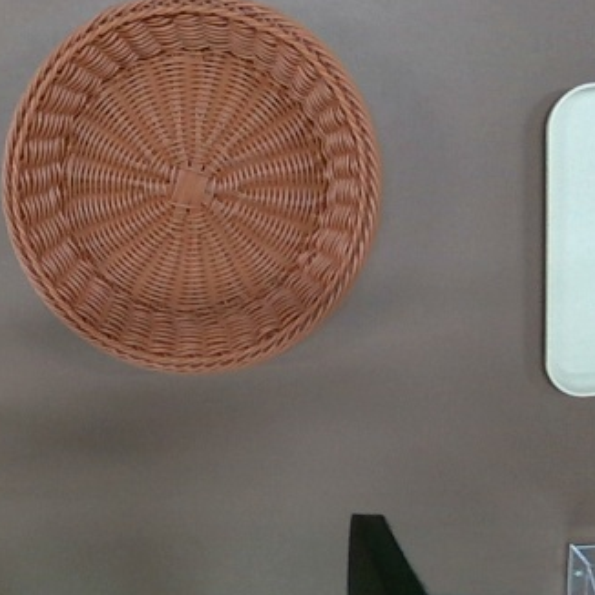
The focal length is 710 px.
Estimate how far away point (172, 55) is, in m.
0.566
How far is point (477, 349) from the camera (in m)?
0.623
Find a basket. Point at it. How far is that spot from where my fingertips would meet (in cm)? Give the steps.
Where the fingertips would meet: at (147, 524), depth ≈ 16.3 cm
Basket: at (192, 183), depth ≈ 59.1 cm
Ahead = object depth - fingertip depth = 59.1 - 16.3 = 42.8 cm
Right of the fingertips ≈ 0.6 cm
Down from the fingertips ≈ -14.8 cm
Straight-line distance = √(ahead² + right² + down²) = √(42.8² + 0.6² + (-14.8)²) = 45.3 cm
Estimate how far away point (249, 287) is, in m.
0.605
